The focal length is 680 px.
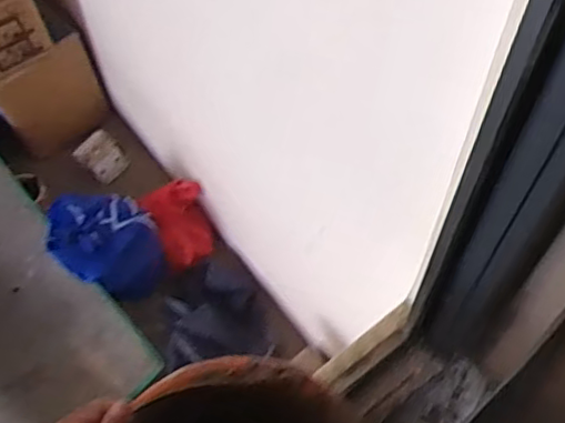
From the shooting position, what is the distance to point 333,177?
1745mm

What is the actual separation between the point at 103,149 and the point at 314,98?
22.33 inches

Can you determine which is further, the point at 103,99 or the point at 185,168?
the point at 103,99

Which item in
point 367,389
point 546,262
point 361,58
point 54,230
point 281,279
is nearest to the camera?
point 546,262

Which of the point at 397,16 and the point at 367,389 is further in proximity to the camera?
the point at 397,16

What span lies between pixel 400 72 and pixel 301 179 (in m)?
0.391

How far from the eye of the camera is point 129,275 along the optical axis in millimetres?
1519

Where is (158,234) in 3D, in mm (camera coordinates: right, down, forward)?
(-285, 53, 1561)

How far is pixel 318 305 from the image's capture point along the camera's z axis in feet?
5.205

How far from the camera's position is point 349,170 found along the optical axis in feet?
5.784

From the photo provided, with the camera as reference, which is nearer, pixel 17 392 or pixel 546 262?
pixel 546 262

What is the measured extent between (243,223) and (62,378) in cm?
54.7

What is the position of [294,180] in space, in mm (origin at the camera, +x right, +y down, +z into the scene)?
(31, -79, 1746)

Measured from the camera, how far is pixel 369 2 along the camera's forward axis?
5.807ft

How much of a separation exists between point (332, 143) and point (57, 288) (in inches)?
31.12

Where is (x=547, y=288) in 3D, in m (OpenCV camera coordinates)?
(0.230, 0.067, 0.597)

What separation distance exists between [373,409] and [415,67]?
1.270 metres

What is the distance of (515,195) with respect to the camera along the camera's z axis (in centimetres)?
50.1

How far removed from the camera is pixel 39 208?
167.9 cm

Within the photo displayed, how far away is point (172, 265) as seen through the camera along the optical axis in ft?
5.134

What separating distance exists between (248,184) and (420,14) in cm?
61.5

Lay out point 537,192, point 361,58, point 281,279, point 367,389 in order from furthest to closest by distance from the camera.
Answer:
1. point 361,58
2. point 281,279
3. point 367,389
4. point 537,192

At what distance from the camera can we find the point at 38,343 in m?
1.473
